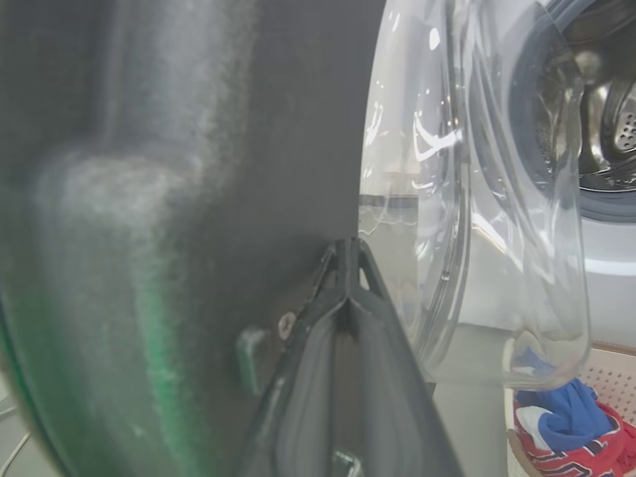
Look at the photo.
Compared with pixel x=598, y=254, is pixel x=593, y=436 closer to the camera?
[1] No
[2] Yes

2

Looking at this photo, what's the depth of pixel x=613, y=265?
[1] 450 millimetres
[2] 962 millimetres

1

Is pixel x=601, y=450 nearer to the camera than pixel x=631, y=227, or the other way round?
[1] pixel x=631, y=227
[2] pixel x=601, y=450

2

